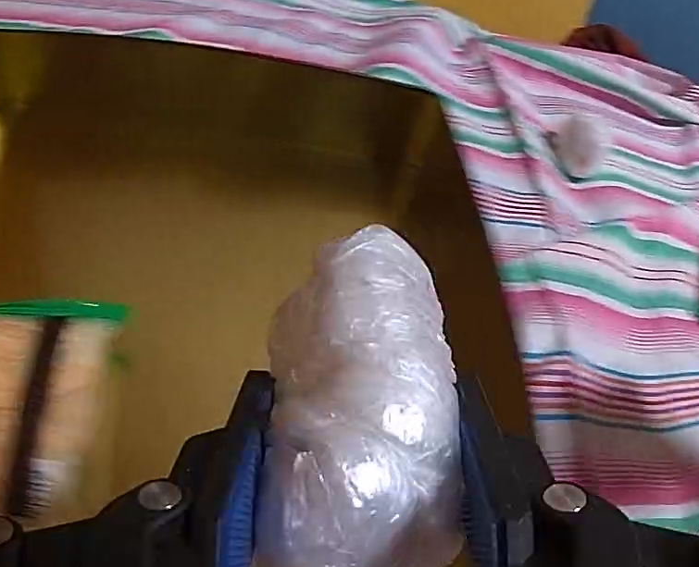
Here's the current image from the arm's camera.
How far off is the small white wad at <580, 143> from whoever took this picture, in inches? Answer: approximately 14.7 in
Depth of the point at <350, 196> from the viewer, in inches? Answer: approximately 11.8 in
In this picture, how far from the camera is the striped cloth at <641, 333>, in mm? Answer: approximately 276 mm
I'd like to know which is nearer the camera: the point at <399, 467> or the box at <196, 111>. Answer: the point at <399, 467>
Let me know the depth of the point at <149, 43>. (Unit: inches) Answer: approximately 10.7 in
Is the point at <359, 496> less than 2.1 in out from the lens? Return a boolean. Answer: false
